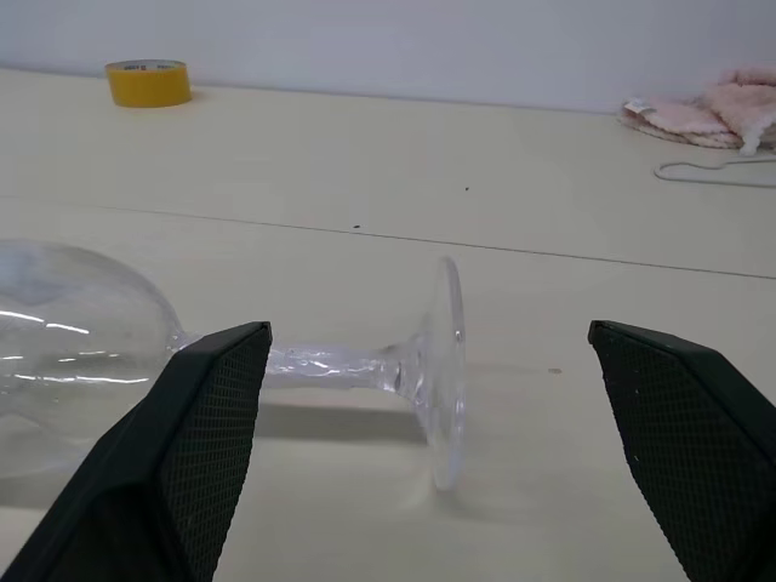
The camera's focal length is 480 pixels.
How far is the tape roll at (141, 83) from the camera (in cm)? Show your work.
Real size ≈ 9.0 cm
Endpoints: (110, 86), (188, 80)
Size in the image = √((188 - 110)² + (86 - 80)²) = 78 px
Depth = focal length × real size / size in the image = 480 × 9.0 / 78 = 55.4 cm
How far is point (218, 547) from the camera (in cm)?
7.2
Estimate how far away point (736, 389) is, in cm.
6.7
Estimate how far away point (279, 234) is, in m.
0.32
